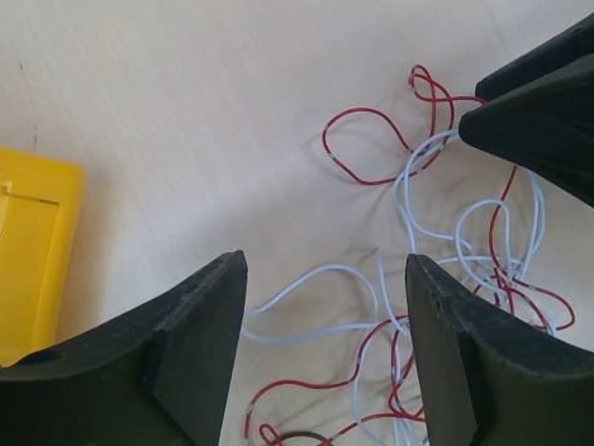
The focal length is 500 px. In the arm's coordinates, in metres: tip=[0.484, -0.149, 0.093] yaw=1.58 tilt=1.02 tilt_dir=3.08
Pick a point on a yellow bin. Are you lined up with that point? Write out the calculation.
Yellow bin: at (6, 204)
Where the gripper would land, going straight down: (312, 265)
Offset right in the picture ≈ -0.106 m
Offset up in the picture ≈ 0.020 m
Picture right, in the arm's axes = (cos(yaw), sin(yaw)) = (cos(1.58), sin(1.58)) = (-0.009, 1.000)
Picture up, in the arm's axes = (-sin(yaw), cos(yaw)) = (-1.000, -0.009)
Move = offset right × picture right + offset up × picture up = -0.106 × (-0.009, 1.000) + 0.020 × (-1.000, -0.009) = (-0.019, -0.106) m
Target = tip + move = (0.484, -0.149) + (-0.019, -0.106) = (0.465, -0.255) m
Length of the move = √((-0.019)² + (-0.106)²) = 0.108 m
Lined up (within 0.02 m)? 0.108 ≥ 0.02, so no
